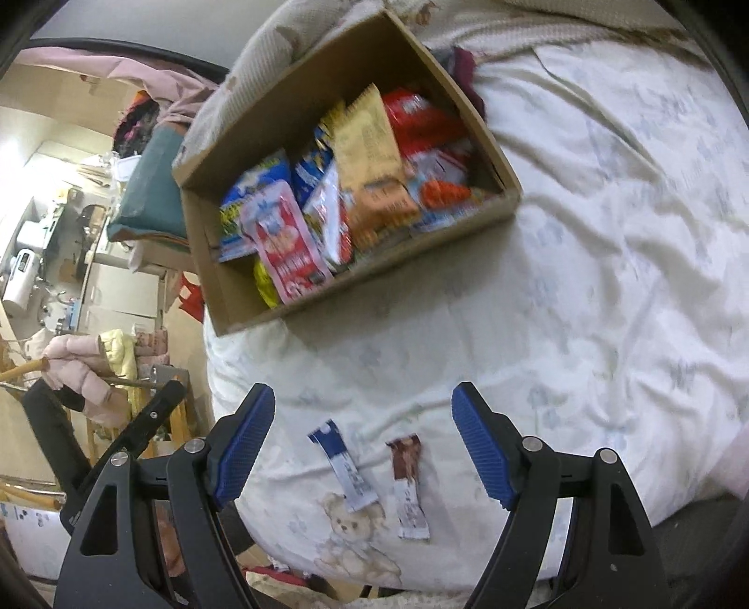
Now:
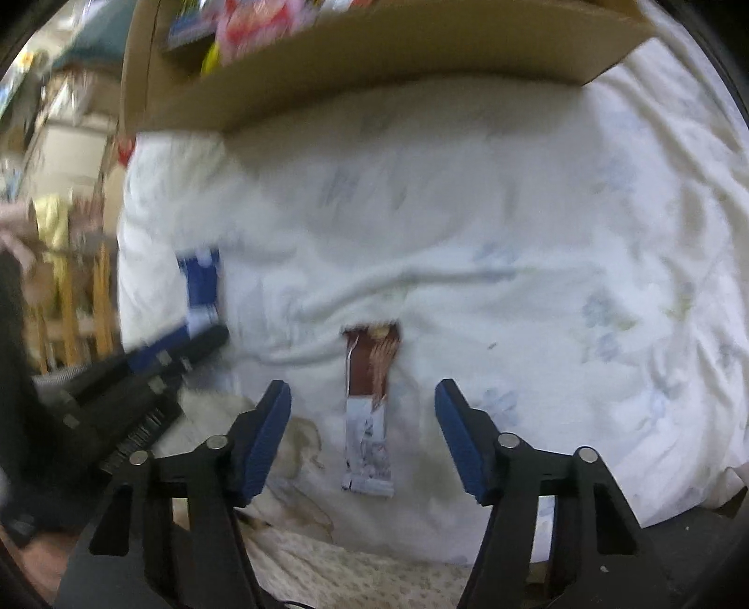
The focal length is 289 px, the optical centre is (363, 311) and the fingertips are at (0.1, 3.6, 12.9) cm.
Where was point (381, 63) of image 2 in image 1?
[375, 270]
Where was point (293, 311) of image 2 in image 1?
[357, 436]
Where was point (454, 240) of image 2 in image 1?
[440, 380]
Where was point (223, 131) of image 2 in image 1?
[283, 316]
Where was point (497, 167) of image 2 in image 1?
[457, 324]
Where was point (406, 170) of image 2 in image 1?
[406, 342]
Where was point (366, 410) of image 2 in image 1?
[404, 485]
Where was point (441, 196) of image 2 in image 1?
[428, 353]
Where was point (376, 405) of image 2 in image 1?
[410, 482]
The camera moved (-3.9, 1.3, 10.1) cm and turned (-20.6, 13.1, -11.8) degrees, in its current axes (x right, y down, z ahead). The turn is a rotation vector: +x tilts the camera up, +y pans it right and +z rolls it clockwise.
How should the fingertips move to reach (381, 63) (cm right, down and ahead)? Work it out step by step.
Match in image 1: (375, 270)
Lens distortion: too large to triangulate
Estimated depth ~ 11.0 cm
Right of the camera ~ 1.0 cm
Down from the camera ~ -13.0 cm
Offset = (right, down, depth) - fingertips = (1.0, -13.0, 11.0) - (0.1, 3.6, 12.9) = (0.9, -16.6, -1.9) cm
Would the fingertips close on that exact spot? no
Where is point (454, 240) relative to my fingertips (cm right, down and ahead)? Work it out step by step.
Match in image 1: (440, 380)
Lens distortion: small
With the camera's turn undone = (440, 380) rotated by (20.6, -13.1, 11.8) degrees = (367, 281)
Parallax in x = 367 - 454 = -87 px
Pixels from centre = 367 - 363 = 4 px
Depth = (focal length * move right - pixels from centre * move ahead) / parallax = (289 * (-3.9) - 4 * 10.1) / (-87) = (-1127.1 - 40.4) / (-87) = -1167.5 / (-87) = 13.4 cm
Right of the camera ~ 4.5 cm
Down from the camera ~ -3.5 cm
Offset = (right, down, depth) - fingertips = (4.5, -3.5, 13.4) - (0.1, 3.6, 12.9) = (4.4, -7.1, 0.5) cm
Would the fingertips close on that exact spot? no
